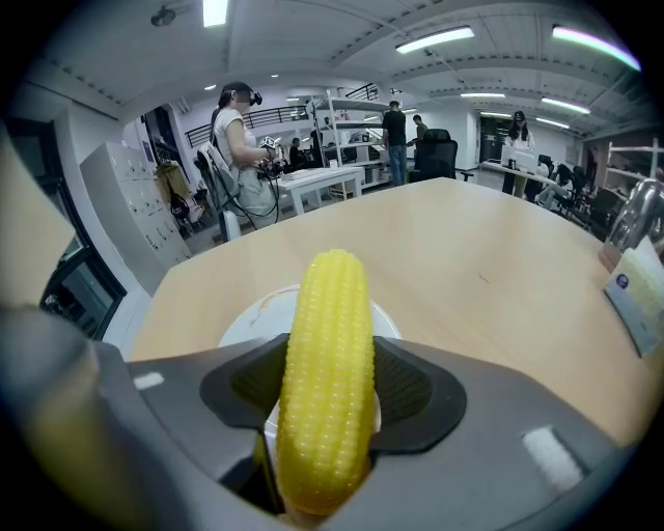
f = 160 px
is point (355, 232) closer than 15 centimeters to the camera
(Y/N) N
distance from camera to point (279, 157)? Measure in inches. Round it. It's 34 inches away.
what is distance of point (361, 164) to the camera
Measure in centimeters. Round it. The camera is 278 centimeters from point (361, 164).
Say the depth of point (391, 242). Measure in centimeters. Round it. 23 centimeters, roughly.
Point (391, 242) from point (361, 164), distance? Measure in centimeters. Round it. They're about 318 centimeters apart.
